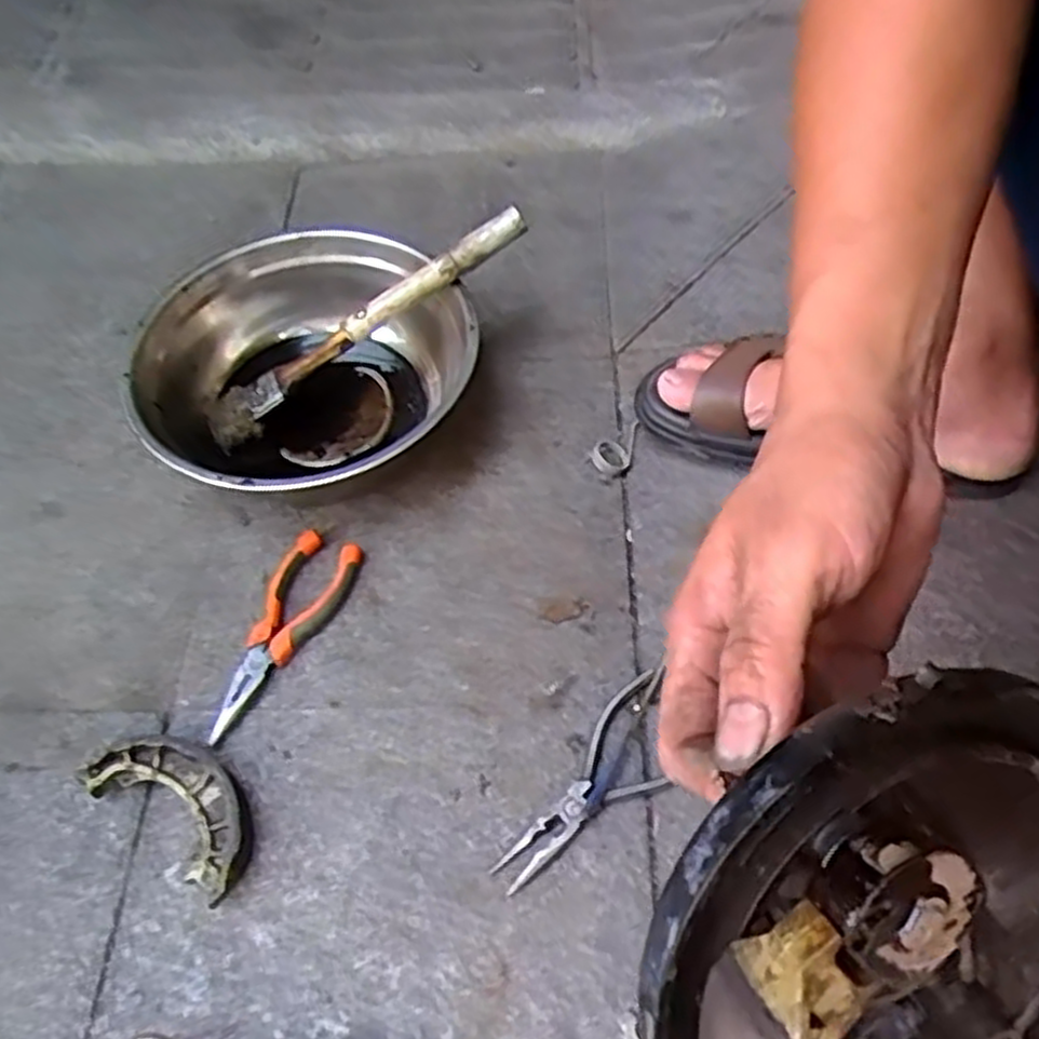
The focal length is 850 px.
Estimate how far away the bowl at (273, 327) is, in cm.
64.1
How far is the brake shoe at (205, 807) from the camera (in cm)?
49.9
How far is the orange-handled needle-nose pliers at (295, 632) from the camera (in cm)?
56.2
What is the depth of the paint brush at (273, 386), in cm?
63.7
